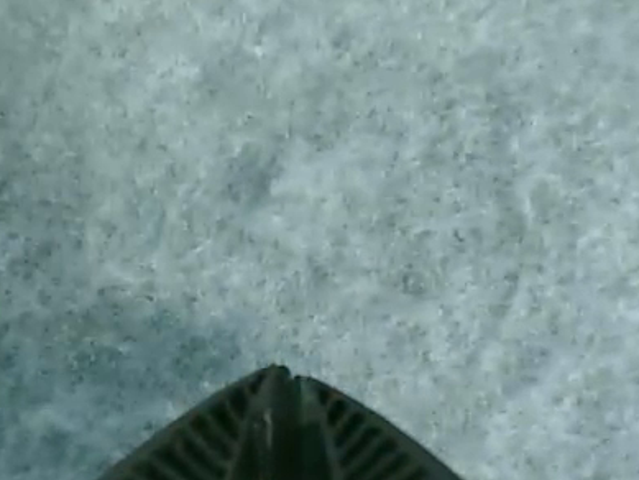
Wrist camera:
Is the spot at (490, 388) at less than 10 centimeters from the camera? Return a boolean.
false
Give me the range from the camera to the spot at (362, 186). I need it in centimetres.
approx. 16.0 centimeters
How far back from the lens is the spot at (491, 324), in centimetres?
approx. 15.3 centimeters
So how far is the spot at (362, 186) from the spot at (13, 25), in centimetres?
approx. 9.2 centimeters
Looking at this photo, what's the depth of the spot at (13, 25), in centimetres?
approx. 17.8 centimeters
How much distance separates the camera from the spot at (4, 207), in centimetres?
approx. 17.5 centimeters
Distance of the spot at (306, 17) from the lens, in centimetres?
approx. 16.6 centimeters
